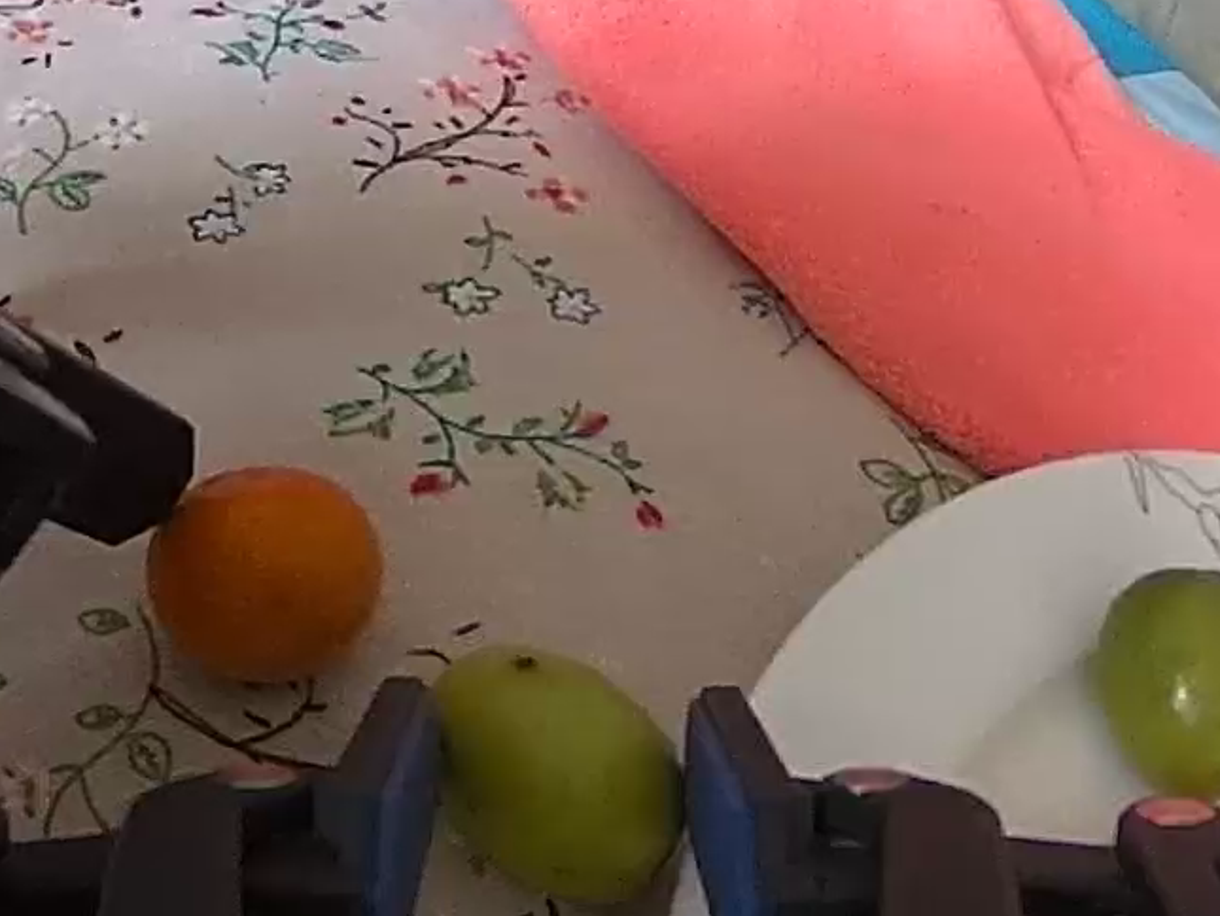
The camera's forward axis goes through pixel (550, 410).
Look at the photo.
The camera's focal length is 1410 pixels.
Query: Camera-frame coordinates of the green mango (x right, y forward, z up), in cm?
Result: (0.0, 14.2, -4.1)
